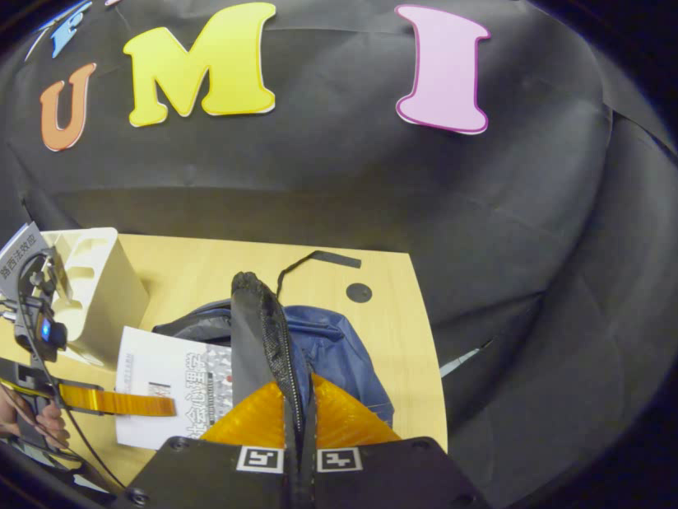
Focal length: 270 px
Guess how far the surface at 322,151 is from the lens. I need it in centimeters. 47.5 cm.
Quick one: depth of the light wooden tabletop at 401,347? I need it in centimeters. 46.1 cm.
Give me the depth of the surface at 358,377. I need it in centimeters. 35.7 cm.
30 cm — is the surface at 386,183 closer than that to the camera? No.
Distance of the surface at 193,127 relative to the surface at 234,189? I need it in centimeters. 18.3 cm.
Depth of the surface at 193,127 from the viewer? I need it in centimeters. 44.5 cm.
